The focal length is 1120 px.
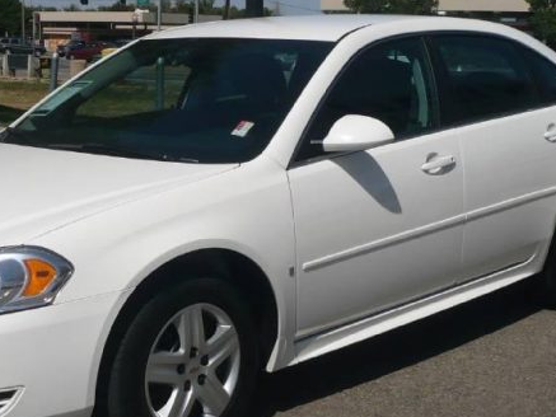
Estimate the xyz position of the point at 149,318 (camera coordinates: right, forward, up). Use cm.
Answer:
(-42, 366, -36)

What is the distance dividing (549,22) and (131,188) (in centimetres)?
6547

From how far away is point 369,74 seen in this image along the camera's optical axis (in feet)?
15.8

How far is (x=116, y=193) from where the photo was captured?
384 cm

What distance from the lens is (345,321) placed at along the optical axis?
178 inches

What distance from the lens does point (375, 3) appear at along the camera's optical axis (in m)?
43.4

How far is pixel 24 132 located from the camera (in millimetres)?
5067

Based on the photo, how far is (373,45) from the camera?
4.88m

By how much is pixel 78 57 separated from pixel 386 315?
54168 millimetres

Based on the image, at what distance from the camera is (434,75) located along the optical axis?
5.11 metres

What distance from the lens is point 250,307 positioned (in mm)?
4128

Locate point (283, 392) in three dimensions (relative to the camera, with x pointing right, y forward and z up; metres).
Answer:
(0.02, 4.71, -0.77)

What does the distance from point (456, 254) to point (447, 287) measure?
16cm

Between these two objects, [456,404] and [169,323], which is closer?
[169,323]

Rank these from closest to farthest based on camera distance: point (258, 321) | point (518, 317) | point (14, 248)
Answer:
point (14, 248), point (258, 321), point (518, 317)

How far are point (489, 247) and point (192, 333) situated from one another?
1883 millimetres

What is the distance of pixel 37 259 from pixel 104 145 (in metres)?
1.16

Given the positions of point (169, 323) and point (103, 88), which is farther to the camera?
point (103, 88)

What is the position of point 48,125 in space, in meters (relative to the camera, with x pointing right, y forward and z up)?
(-1.05, 5.08, 0.38)

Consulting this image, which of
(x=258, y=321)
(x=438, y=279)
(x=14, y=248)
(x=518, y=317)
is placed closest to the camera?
(x=14, y=248)

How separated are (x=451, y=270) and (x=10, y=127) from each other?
2121mm

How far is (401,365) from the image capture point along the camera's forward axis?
5100mm
